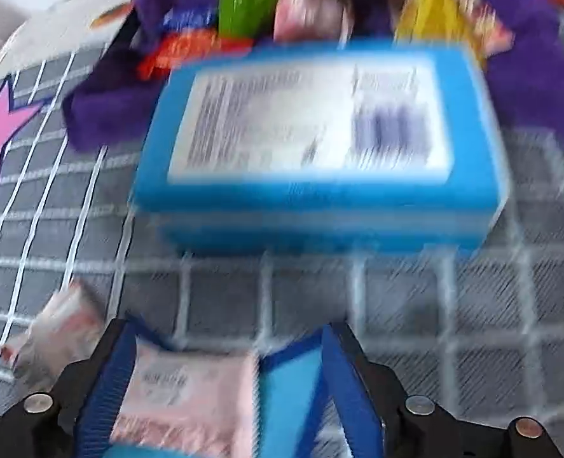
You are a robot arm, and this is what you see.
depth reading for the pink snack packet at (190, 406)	15 centimeters
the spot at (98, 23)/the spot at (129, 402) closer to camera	the spot at (129, 402)
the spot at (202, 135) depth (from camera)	16 centimeters
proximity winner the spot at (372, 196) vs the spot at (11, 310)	the spot at (372, 196)
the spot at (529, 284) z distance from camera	16 centimeters
